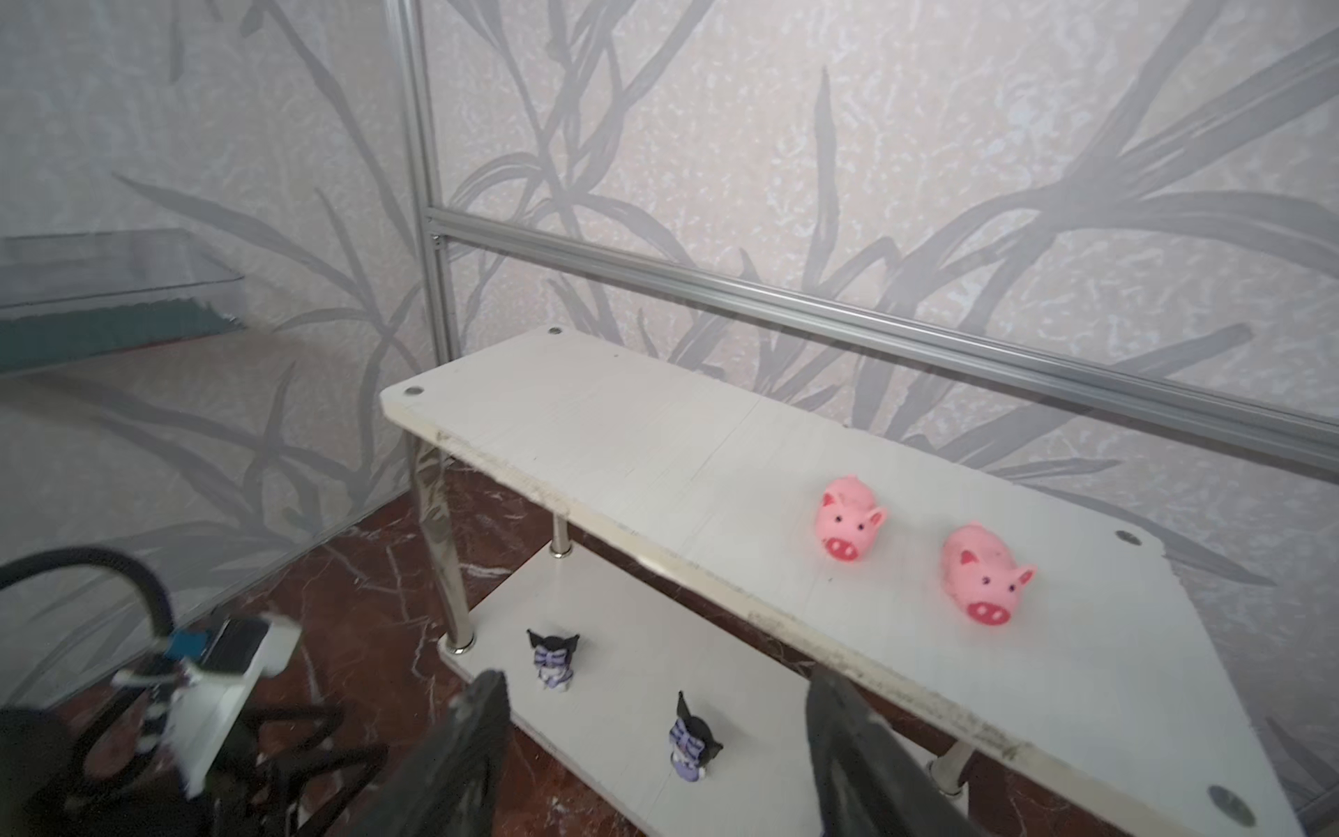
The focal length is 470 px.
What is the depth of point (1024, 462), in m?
0.491
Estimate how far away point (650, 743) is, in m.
0.440
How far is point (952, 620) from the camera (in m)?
0.229
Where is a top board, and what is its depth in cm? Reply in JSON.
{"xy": [681, 466], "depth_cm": 31.3}
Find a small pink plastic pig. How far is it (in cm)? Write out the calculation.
Position in the image: (848, 521)
Edge pixels: (824, 547), (870, 490)
Span in the image = √((870 - 824)² + (547 - 490)²) = 73 px
Actual span ≈ 4.1 cm
Depth = focal length · actual span / span in the image = 470 · 4.1 / 73 = 26.4 cm
